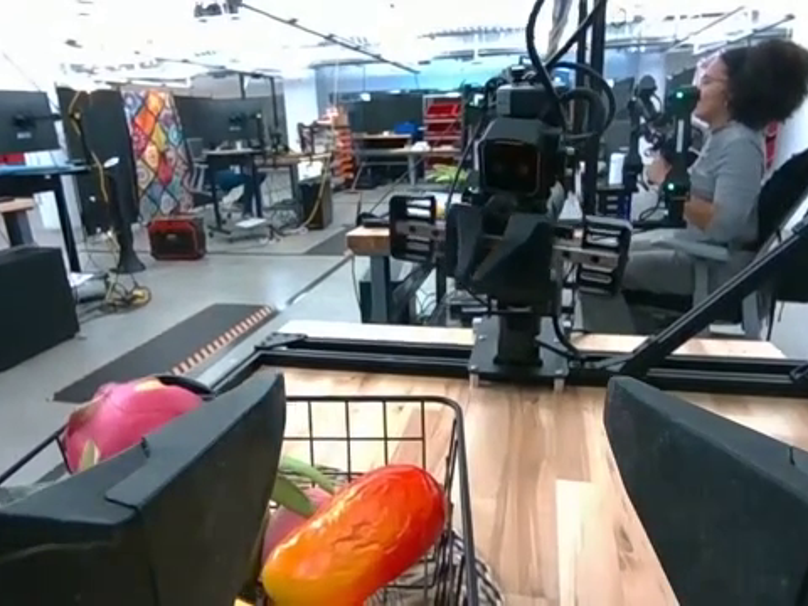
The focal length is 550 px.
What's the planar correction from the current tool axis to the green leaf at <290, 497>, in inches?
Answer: The sideways and vertical offset from the gripper's axis to the green leaf at <290, 497> is 3.5 inches left and 7.4 inches down.
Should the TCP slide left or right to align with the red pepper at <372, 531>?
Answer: Left.
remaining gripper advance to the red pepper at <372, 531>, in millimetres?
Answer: That'd be 154 millimetres.
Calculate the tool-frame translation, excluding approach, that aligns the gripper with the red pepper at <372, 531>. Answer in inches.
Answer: It's 1.2 inches left and 6.8 inches down in the gripper's frame.
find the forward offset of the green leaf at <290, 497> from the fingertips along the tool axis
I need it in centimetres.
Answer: 20.3 centimetres ahead.
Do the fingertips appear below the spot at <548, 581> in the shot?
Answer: No.
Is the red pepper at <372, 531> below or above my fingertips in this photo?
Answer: In the photo, the red pepper at <372, 531> is below the fingertips.
